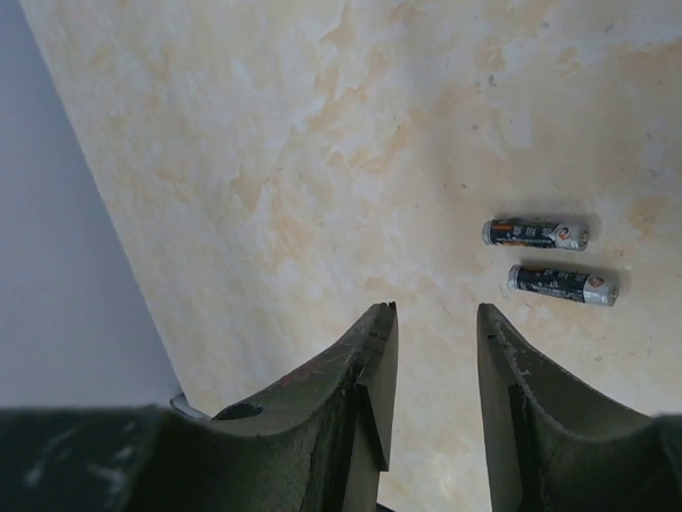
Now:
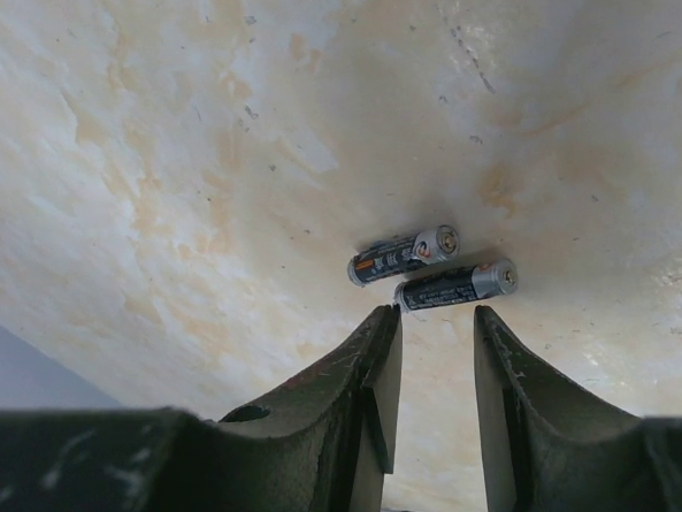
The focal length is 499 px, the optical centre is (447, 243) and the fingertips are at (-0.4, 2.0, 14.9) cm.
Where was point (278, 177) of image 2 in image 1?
[474, 135]
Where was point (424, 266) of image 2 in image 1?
[553, 247]
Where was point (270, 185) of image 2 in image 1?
[462, 138]
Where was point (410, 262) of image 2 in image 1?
[545, 239]
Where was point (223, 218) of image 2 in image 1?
[398, 146]
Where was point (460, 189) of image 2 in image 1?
[615, 203]
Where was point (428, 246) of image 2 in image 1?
[569, 232]
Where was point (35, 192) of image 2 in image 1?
[242, 59]
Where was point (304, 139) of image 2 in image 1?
[518, 117]
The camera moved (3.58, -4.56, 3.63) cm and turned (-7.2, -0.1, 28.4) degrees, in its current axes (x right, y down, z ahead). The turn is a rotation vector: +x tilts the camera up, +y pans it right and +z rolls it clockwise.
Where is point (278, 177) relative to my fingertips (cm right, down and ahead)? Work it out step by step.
Match in image 1: (474, 135)
Lens distortion: small
Corrected for the turn = (474, 135) rotated by (7.2, 0.1, -28.4) degrees = (404, 70)
Parallax in x = 404 - 278 = 126 px
Pixels from centre = 404 - 447 = -43 px
Depth = (focal length * move right - pixels from centre * move ahead) / parallax = (499 * 3.58 - (-43) * 3.63) / 126 = (1786.42 - (-156.09)) / 126 = 1942.51 / 126 = 15.4 cm
Right of the camera = (x - centre x) * depth / focal length = (278 - 447) * 15.4 / 499 = -5.2 cm
Down from the camera = (y - centre y) * depth / focal length = (177 - 243) * 15.4 / 499 = -2.0 cm
Offset = (right, down, depth) - fingertips = (-5.2, -2.0, 15.4) - (-0.4, 2.0, 14.9) = (-4.8, -4.0, 0.5) cm
Would the fingertips close on that exact spot? no
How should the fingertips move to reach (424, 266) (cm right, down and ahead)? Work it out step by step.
Match in image 1: (553, 247)
Lens distortion: small
Corrected for the turn = (553, 247) rotated by (7.2, 0.1, -28.4) degrees = (529, 135)
Parallax in y = 135 - 266 = -131 px
Pixels from centre = 135 - 243 = -108 px
Depth = (focal length * move down - pixels from centre * move ahead) / parallax = (499 * (-4.56) - (-108) * 3.63) / (-131) = (-2275.44 - (-392.04)) / (-131) = -1883.4 / (-131) = 14.4 cm
Right of the camera = (x - centre x) * depth / focal length = (424 - 447) * 14.4 / 499 = -0.7 cm
Down from the camera = (y - centre y) * depth / focal length = (266 - 243) * 14.4 / 499 = 0.7 cm
Offset = (right, down, depth) - fingertips = (-0.7, 0.7, 14.4) - (-0.4, 2.0, 14.9) = (-0.3, -1.3, -0.5) cm
Would the fingertips close on that exact spot? maybe
